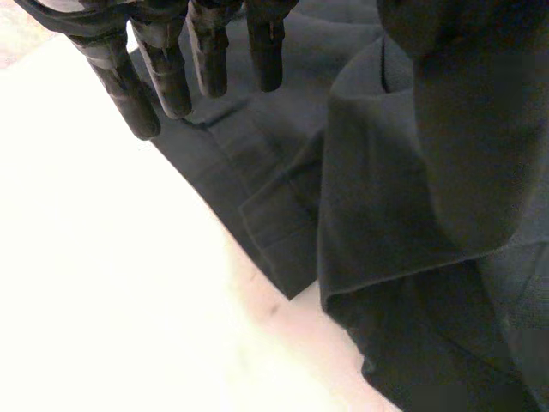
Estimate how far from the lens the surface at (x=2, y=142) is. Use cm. About 39.5 centimetres
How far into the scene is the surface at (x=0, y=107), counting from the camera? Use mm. About 466 millimetres
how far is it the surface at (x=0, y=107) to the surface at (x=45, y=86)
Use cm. About 9.2 centimetres
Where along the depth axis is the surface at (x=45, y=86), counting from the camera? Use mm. About 433 millimetres
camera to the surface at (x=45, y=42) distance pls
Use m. About 0.541 metres
